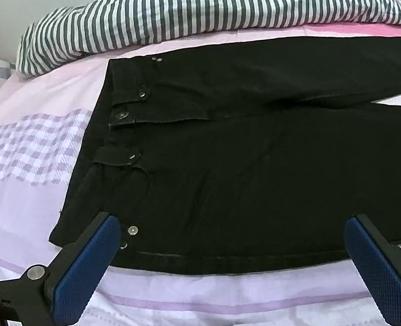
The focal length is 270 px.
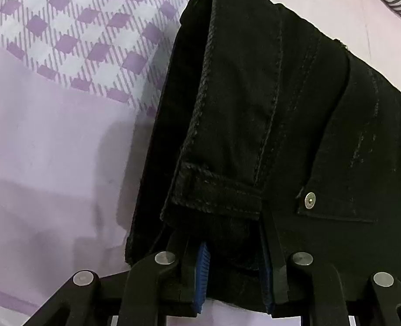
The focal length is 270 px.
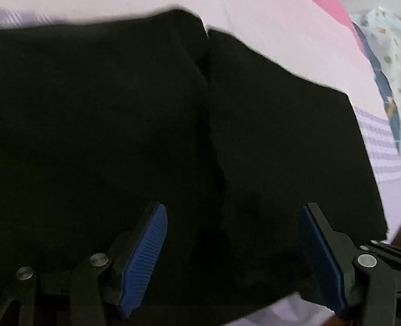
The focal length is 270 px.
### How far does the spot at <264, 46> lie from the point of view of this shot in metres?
0.304 meters

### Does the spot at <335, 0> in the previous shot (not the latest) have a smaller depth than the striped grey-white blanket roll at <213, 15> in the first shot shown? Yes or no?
yes

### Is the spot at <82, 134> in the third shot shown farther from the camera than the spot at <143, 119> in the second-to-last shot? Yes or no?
no

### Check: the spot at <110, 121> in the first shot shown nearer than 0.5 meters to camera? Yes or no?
yes

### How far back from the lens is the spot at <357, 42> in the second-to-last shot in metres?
0.269 meters

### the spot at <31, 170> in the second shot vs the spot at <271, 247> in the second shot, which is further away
the spot at <31, 170> in the second shot

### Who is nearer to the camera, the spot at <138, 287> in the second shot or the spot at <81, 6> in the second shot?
the spot at <138, 287> in the second shot

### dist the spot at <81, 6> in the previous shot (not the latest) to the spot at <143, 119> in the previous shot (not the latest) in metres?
0.096 meters

